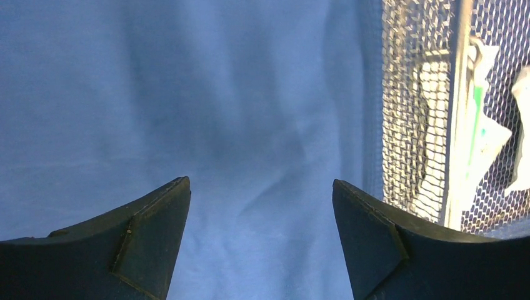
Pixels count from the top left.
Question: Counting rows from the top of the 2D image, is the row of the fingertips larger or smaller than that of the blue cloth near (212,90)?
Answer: larger

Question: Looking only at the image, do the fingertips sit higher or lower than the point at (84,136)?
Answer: lower

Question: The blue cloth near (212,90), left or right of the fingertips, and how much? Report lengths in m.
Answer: 0.029 meters left

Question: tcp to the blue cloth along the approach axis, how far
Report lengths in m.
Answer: roughly 0.050 meters

